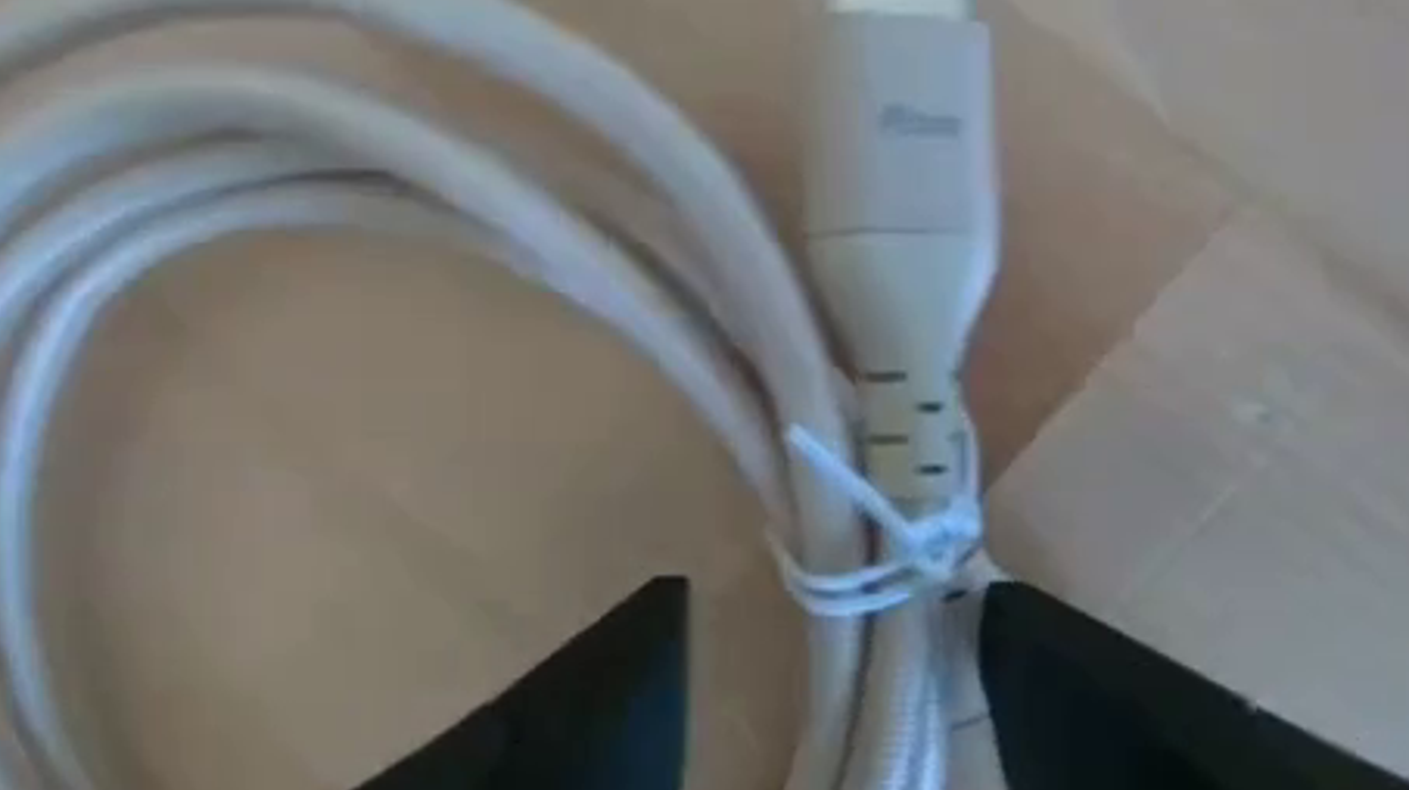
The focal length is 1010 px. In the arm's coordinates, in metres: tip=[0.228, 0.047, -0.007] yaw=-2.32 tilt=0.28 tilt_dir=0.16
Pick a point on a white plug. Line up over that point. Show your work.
White plug: at (900, 94)
Where the gripper would land: (851, 623)
Error right in the picture ≈ 0.005 m
Error up in the picture ≈ 0.052 m
Picture right, in the arm's axes = (cos(yaw), sin(yaw)) = (cos(-2.32), sin(-2.32)) = (-0.681, -0.732)
Picture up, in the arm's axes = (-sin(yaw), cos(yaw)) = (0.732, -0.681)
Move = error right × picture right + error up × picture up = 0.005 × (-0.681, -0.732) + 0.052 × (0.732, -0.681) = (0.035, -0.039) m
New position = tip + move = (0.228, 0.047) + (0.035, -0.039) = (0.263, 0.008) m
Distance to move = √(0.035² + (-0.039)²) = 0.052 m
Already lined up (within 0.02 m)? 0.052 ≥ 0.02, so no
